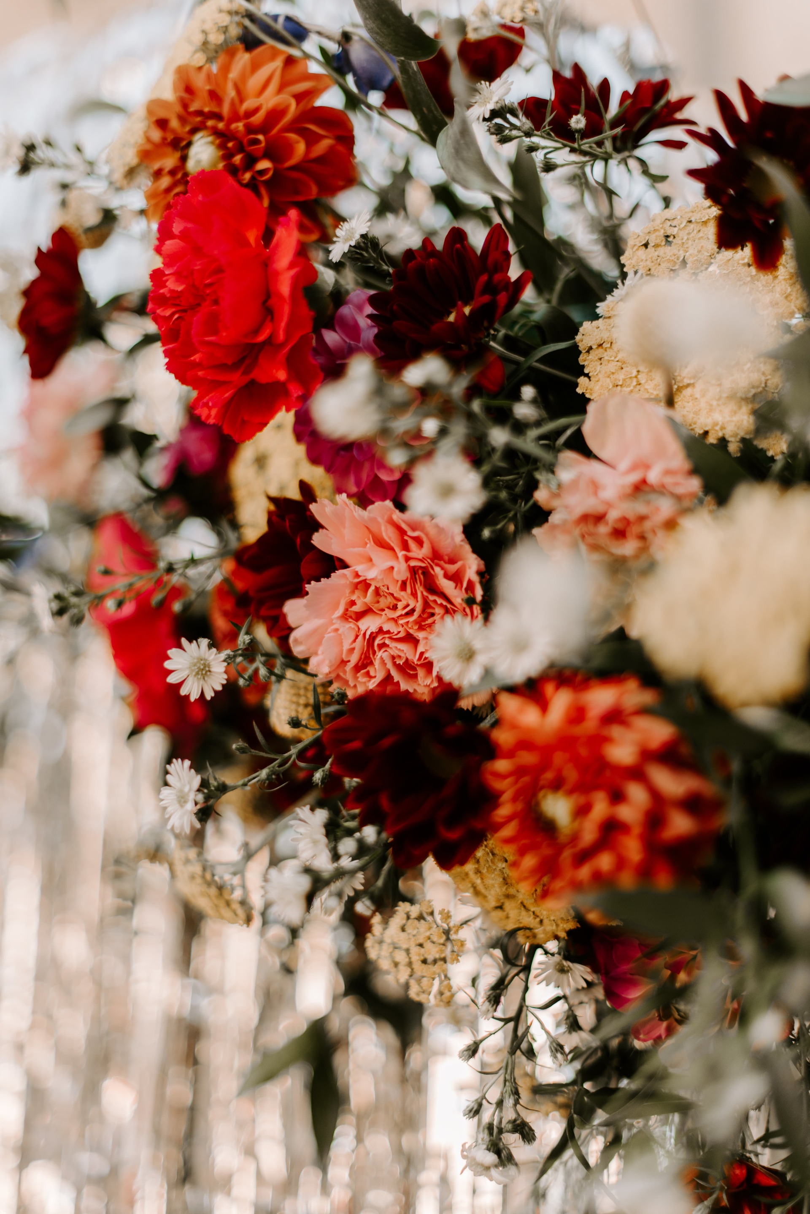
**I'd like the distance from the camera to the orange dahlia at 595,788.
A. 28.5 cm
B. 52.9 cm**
A. 28.5 cm

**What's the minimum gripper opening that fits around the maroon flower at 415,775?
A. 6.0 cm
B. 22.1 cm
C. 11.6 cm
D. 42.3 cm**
A. 6.0 cm

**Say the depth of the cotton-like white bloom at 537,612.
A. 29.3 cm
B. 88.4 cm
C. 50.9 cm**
A. 29.3 cm

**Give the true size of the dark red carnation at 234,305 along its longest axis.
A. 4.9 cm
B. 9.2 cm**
B. 9.2 cm

